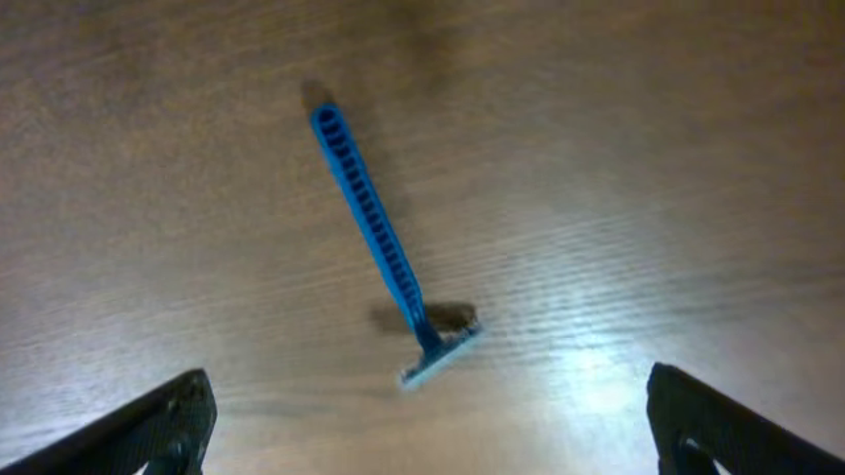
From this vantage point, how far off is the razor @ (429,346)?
roughly 18.4 cm
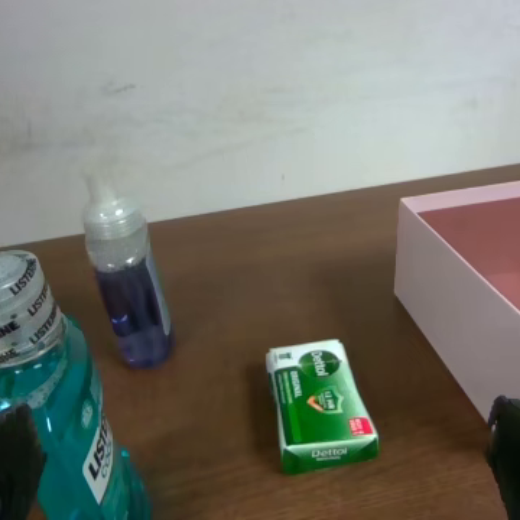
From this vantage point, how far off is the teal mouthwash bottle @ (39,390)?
roughly 16.8 cm
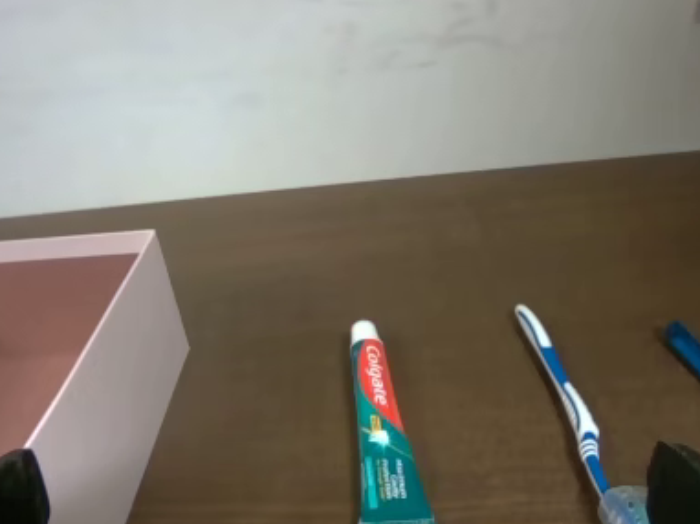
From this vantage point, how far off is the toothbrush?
roughly 29.7 cm
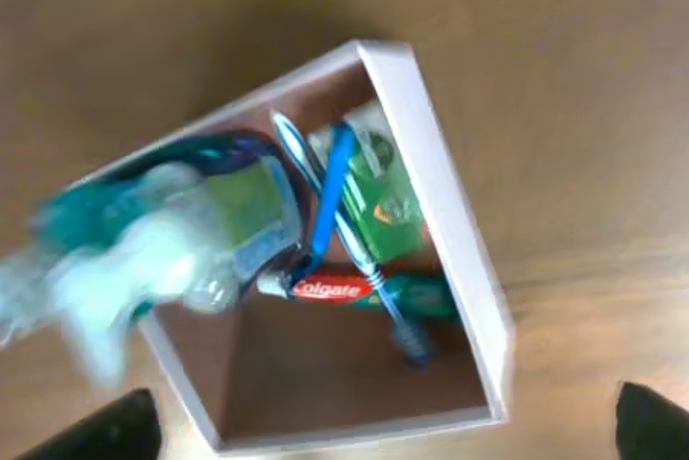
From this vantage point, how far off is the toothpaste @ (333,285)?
roughly 33.0 cm
